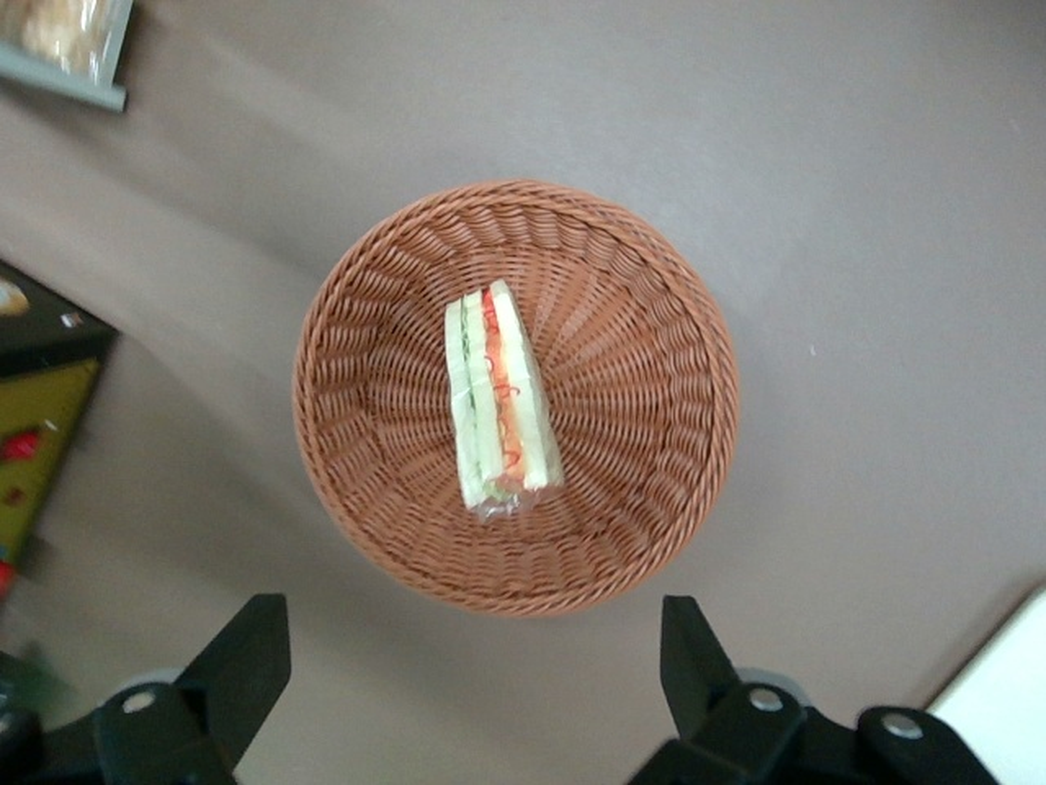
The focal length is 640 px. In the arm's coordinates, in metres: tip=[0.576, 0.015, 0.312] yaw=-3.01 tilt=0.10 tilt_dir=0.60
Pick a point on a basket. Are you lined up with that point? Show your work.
Basket: at (656, 491)
Spot straight below the gripper: (537, 415)
Error right in the picture ≈ 0.079 m
Error up in the picture ≈ -0.073 m
Picture right, in the arm's axes = (cos(yaw), sin(yaw)) = (cos(-3.01), sin(-3.01)) = (-0.991, -0.131)
Picture up, in the arm's axes = (-sin(yaw), cos(yaw)) = (0.131, -0.991)
Move = error right × picture right + error up × picture up = 0.079 × (-0.991, -0.131) + (-0.073) × (0.131, -0.991) = (-0.088, 0.062) m
Goal = tip + move = (0.576, 0.015) + (-0.088, 0.062) = (0.488, 0.077) m
Length of the move = √((-0.088)² + 0.062²) = 0.108 m
Lined up (within 0.02 m)? 0.108 ≥ 0.02, so no
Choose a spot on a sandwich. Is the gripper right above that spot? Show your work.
Sandwich: at (499, 401)
Spot straight below the gripper: (537, 415)
Error right in the picture ≈ -0.022 m
Error up in the picture ≈ 0.007 m
Picture right, in the arm's axes = (cos(yaw), sin(yaw)) = (cos(-3.01), sin(-3.01)) = (-0.991, -0.131)
Picture up, in the arm's axes = (-sin(yaw), cos(yaw)) = (0.131, -0.991)
Move = error right × picture right + error up × picture up = -0.022 × (-0.991, -0.131) + 0.007 × (0.131, -0.991) = (0.023, -0.004) m
Goal = tip + move = (0.576, 0.015) + (0.023, -0.004) = (0.599, 0.011) m
Length of the move = √(0.023² + (-0.004)²) = 0.023 m
Lined up (within 0.02 m)? 0.023 ≥ 0.02, so no
